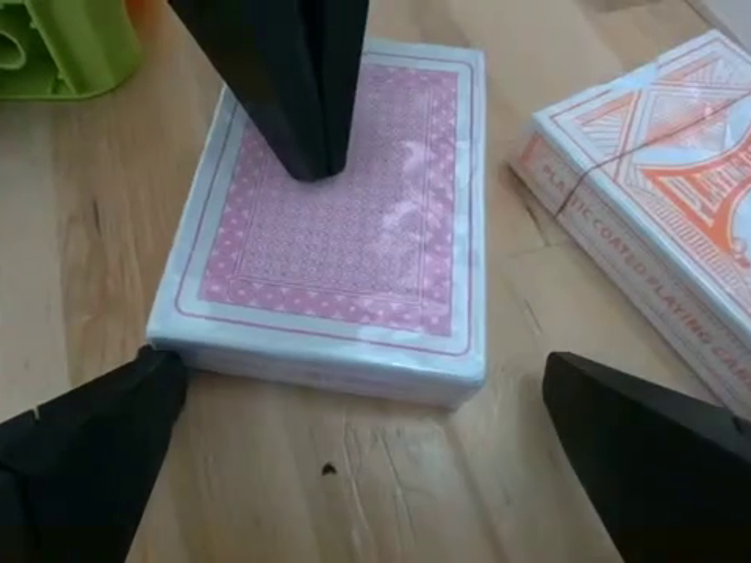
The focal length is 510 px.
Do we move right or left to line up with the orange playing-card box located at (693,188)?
right
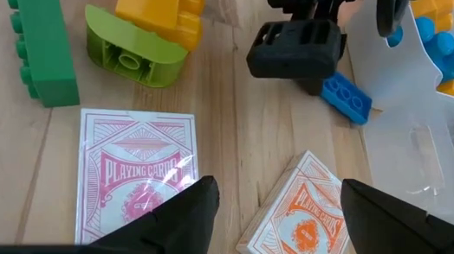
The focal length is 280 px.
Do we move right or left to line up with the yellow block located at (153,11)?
left
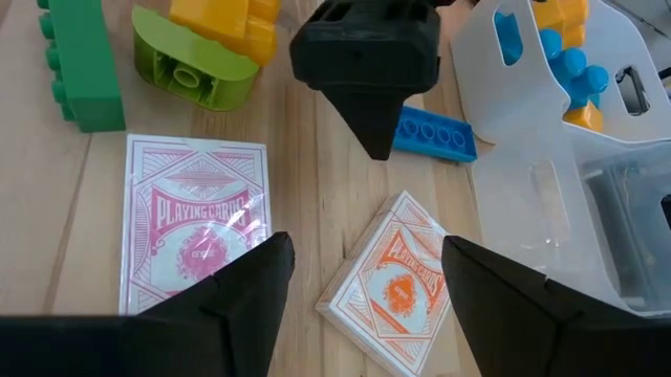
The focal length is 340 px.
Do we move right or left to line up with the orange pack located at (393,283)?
right
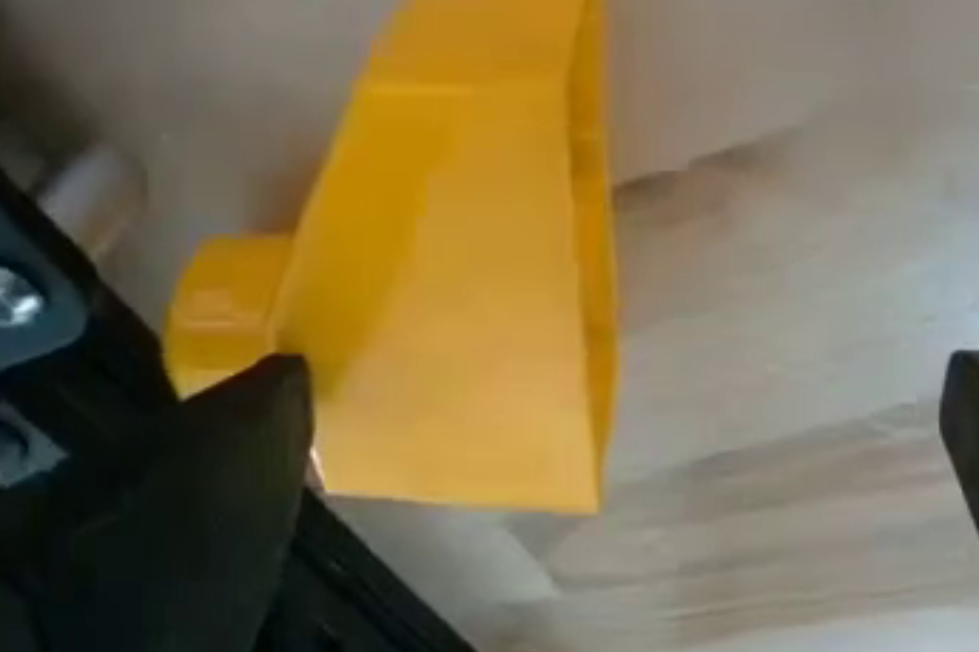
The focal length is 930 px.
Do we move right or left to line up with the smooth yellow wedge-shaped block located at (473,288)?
left
